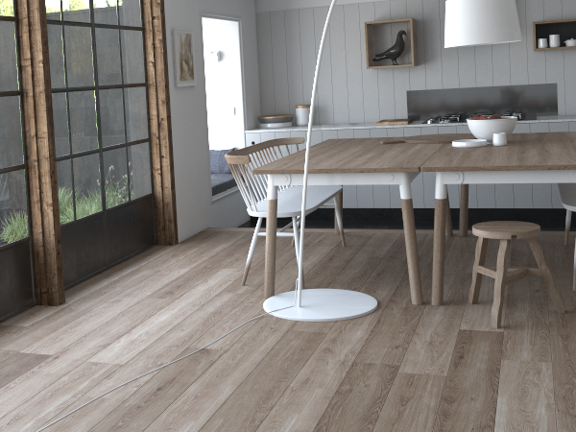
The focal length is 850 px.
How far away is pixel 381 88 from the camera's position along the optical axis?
8.53 m

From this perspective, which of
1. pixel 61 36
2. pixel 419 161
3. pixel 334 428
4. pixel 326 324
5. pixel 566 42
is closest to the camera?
pixel 334 428

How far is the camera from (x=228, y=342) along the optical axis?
13.9ft

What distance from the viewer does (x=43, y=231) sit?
4.92 metres

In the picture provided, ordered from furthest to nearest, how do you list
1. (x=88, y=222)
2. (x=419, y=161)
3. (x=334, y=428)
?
(x=88, y=222), (x=419, y=161), (x=334, y=428)

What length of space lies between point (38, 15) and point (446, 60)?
469 cm

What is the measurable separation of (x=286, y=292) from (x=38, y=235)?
4.91 ft

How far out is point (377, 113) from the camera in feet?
28.2

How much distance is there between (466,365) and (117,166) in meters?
3.09

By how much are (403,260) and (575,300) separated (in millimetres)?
1301

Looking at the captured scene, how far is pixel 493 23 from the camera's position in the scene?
5.11 m

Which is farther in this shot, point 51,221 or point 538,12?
point 538,12

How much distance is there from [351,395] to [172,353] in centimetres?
96

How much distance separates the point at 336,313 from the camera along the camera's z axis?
15.1ft

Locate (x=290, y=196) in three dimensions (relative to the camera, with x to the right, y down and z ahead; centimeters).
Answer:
(1, -13, 581)

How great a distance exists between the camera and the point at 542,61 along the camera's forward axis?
8112mm

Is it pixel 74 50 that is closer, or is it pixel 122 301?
pixel 122 301

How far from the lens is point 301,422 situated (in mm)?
3261

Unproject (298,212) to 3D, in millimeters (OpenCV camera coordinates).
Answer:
(57, -23, 5180)

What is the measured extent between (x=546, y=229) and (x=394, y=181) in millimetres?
3137

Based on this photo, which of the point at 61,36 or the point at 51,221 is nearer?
the point at 51,221

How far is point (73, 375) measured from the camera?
12.5 feet

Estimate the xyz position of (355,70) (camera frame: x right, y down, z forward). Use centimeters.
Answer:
(67, -146, 856)
